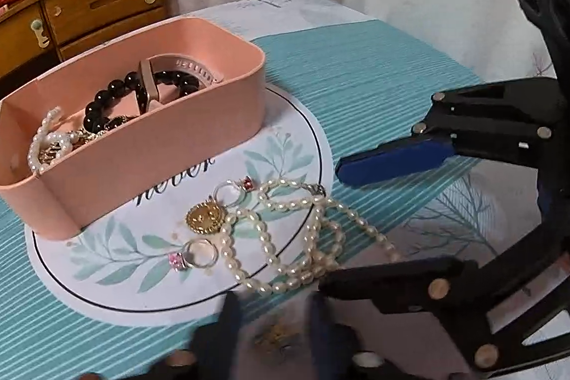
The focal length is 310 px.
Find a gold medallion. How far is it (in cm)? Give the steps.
Location: (205, 217)
Opposite edges: (193, 231), (220, 204)
Size in the image = sqrt((220 - 193)**2 + (231 - 204)**2) = 38 px
Real size ~ 2.0 cm
Distance from the camera = focal length * real size / size in the image = 310 * 2.0 / 38 = 16.3 cm
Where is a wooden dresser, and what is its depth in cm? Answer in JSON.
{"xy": [96, 4], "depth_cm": 57.5}
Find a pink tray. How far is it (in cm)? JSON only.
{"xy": [191, 129], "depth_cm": 15.3}
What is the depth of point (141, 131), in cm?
13.4
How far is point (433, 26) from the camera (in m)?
0.276
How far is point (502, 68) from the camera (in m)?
0.237
